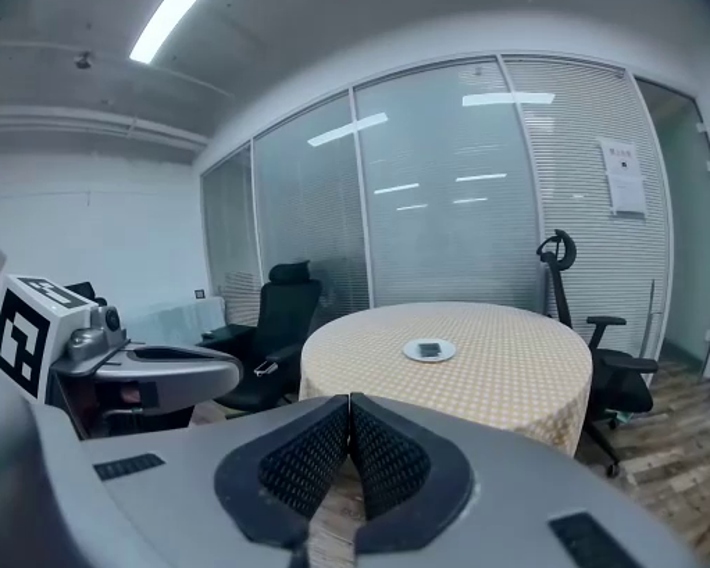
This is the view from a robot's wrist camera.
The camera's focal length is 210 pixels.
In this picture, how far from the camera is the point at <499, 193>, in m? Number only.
1.05

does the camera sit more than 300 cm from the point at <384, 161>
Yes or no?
No.

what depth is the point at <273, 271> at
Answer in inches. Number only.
58

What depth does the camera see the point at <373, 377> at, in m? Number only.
0.49

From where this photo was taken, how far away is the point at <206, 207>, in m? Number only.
2.20

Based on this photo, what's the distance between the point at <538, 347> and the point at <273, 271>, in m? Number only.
1.53

